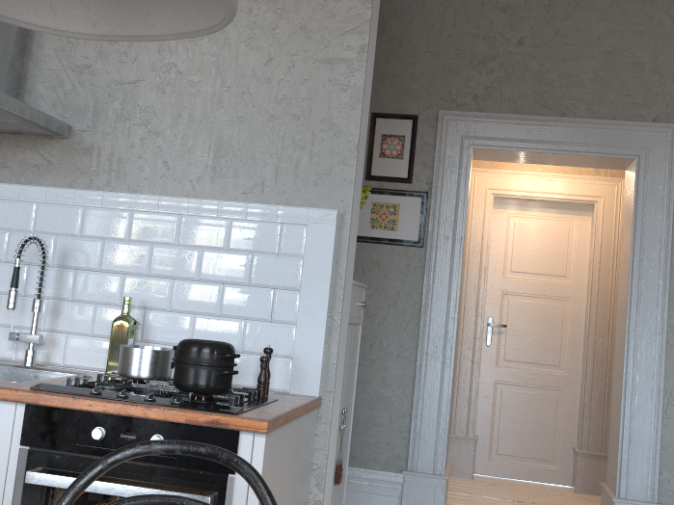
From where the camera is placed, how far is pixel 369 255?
5.05m

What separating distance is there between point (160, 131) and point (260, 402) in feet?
3.86

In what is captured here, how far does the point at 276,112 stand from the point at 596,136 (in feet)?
7.98

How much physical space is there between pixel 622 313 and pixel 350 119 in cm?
257

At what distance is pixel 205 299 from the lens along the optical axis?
10.2ft

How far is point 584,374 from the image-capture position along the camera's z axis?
6545 mm

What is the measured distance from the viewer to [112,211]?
3.19 m

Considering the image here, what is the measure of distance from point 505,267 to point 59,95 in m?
4.37

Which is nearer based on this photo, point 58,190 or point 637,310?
point 58,190

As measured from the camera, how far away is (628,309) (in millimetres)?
4790

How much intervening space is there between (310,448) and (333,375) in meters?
0.26

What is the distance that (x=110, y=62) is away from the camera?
10.8 ft

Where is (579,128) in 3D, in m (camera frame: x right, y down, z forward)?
(1.40, -0.72, 4.89)

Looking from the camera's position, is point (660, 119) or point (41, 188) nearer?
point (41, 188)

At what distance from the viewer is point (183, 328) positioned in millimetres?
3099

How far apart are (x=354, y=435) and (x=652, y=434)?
5.39ft

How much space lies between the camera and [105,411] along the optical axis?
2358 millimetres

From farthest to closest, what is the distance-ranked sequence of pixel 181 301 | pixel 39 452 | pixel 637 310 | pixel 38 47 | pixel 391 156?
pixel 391 156 > pixel 637 310 > pixel 38 47 > pixel 181 301 > pixel 39 452

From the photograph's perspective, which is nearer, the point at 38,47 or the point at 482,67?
the point at 38,47

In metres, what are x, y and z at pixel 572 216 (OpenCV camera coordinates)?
(1.88, -0.29, 6.81)

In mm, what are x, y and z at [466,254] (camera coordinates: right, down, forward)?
(1020, 17, 6739)

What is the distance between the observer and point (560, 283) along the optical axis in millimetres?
6779

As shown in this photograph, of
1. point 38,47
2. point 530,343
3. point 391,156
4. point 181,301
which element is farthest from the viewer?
point 530,343
